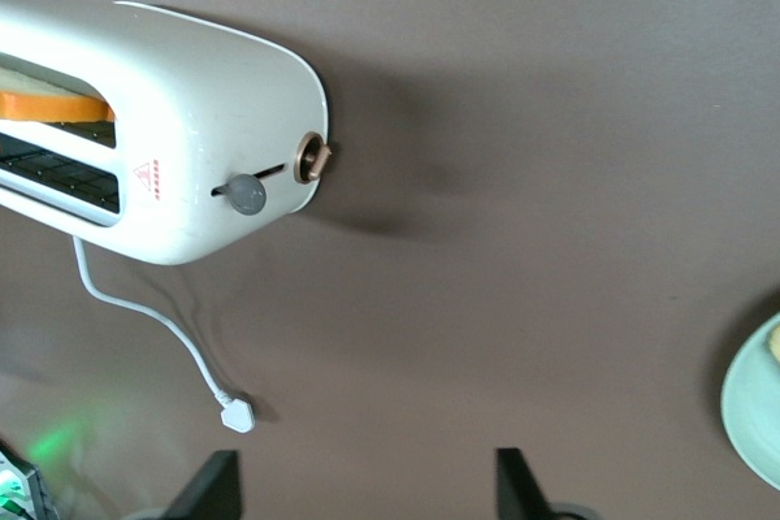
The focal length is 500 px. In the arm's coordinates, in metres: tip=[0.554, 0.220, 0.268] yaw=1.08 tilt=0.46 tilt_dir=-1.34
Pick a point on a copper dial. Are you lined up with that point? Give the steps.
Copper dial: at (312, 161)
Where the gripper would land: (513, 212)
Error right in the picture ≈ -0.143 m
Error up in the picture ≈ 0.041 m
Picture right, in the arm's axes = (cos(yaw), sin(yaw)) = (cos(1.08), sin(1.08)) = (0.471, 0.882)
Picture up, in the arm's axes = (-sin(yaw), cos(yaw)) = (-0.882, 0.471)
Move = error right × picture right + error up × picture up = -0.143 × (0.471, 0.882) + 0.041 × (-0.882, 0.471) = (-0.104, -0.107) m
Goal = tip + move = (0.554, 0.220) + (-0.104, -0.107) = (0.450, 0.113) m
Distance to move = √((-0.104)² + (-0.107)²) = 0.149 m
Lined up (within 0.02 m)? 0.149 ≥ 0.02, so no
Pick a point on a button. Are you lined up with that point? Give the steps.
Button: at (247, 194)
Where the gripper would land: (513, 212)
Error right in the picture ≈ -0.130 m
Error up in the picture ≈ 0.042 m
Picture right, in the arm's axes = (cos(yaw), sin(yaw)) = (cos(1.08), sin(1.08)) = (0.471, 0.882)
Picture up, in the arm's axes = (-sin(yaw), cos(yaw)) = (-0.882, 0.471)
Move = error right × picture right + error up × picture up = -0.130 × (0.471, 0.882) + 0.042 × (-0.882, 0.471) = (-0.098, -0.095) m
Goal = tip + move = (0.554, 0.220) + (-0.098, -0.095) = (0.456, 0.125) m
Distance to move = √((-0.098)² + (-0.095)²) = 0.136 m
Lined up (within 0.02 m)? 0.136 ≥ 0.02, so no
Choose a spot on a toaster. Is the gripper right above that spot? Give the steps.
Toaster: at (164, 124)
Where the gripper would land: (513, 212)
Error right in the picture ≈ -0.162 m
Error up in the picture ≈ 0.082 m
Picture right, in the arm's axes = (cos(yaw), sin(yaw)) = (cos(1.08), sin(1.08)) = (0.471, 0.882)
Picture up, in the arm's axes = (-sin(yaw), cos(yaw)) = (-0.882, 0.471)
Move = error right × picture right + error up × picture up = -0.162 × (0.471, 0.882) + 0.082 × (-0.882, 0.471) = (-0.149, -0.104) m
Goal = tip + move = (0.554, 0.220) + (-0.149, -0.104) = (0.405, 0.116) m
Distance to move = √((-0.149)² + (-0.104)²) = 0.182 m
Lined up (within 0.02 m)? 0.182 ≥ 0.02, so no
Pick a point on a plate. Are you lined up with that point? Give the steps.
Plate: at (775, 423)
Where the gripper would land: (513, 212)
Error right in the picture ≈ 0.206 m
Error up in the picture ≈ -0.143 m
Picture right, in the arm's axes = (cos(yaw), sin(yaw)) = (cos(1.08), sin(1.08)) = (0.471, 0.882)
Picture up, in the arm's axes = (-sin(yaw), cos(yaw)) = (-0.882, 0.471)
Move = error right × picture right + error up × picture up = 0.206 × (0.471, 0.882) + (-0.143) × (-0.882, 0.471) = (0.223, 0.114) m
Goal = tip + move = (0.554, 0.220) + (0.223, 0.114) = (0.777, 0.334) m
Distance to move = √(0.223² + 0.114²) = 0.250 m
Lined up (within 0.02 m)? 0.250 ≥ 0.02, so no
